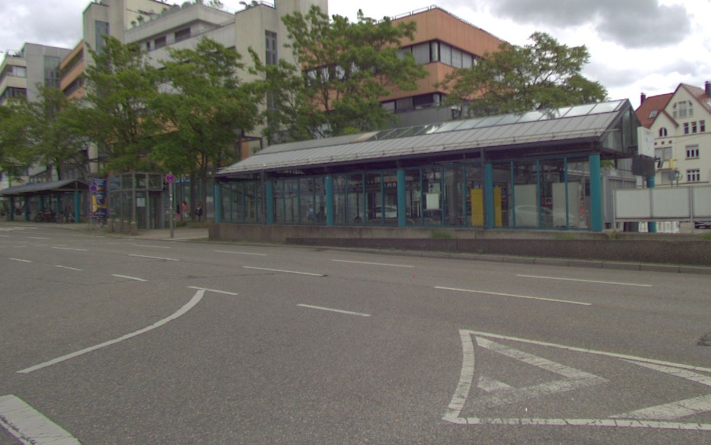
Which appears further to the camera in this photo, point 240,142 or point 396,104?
point 240,142

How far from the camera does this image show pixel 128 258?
15623mm

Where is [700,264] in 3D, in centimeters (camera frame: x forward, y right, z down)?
(1294, 807, 96)

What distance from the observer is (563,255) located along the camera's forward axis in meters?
15.5

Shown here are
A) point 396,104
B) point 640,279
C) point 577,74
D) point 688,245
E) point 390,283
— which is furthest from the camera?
point 396,104

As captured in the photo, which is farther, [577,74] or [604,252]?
[577,74]

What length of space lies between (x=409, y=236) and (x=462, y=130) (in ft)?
16.1

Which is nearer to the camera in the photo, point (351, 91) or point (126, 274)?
point (126, 274)

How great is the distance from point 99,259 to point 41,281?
15.4ft

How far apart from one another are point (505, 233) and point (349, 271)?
7135mm

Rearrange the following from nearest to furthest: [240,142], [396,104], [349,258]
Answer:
[349,258] < [396,104] < [240,142]

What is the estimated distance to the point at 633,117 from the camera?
748 inches

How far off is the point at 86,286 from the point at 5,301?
62.4 inches

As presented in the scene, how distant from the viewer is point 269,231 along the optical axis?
25300 mm

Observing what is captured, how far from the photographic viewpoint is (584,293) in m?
9.41

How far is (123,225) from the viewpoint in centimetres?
3742

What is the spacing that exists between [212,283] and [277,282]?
111 centimetres

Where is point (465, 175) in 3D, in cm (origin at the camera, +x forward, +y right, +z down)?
(1938, 372, -153)

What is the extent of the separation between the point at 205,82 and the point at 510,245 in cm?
2964

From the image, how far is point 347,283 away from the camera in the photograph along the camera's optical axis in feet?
34.8

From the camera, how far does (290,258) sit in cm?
1608

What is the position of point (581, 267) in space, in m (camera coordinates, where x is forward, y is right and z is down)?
(14.23, 5.69, 1.10)

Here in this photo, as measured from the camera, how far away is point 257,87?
45804 mm
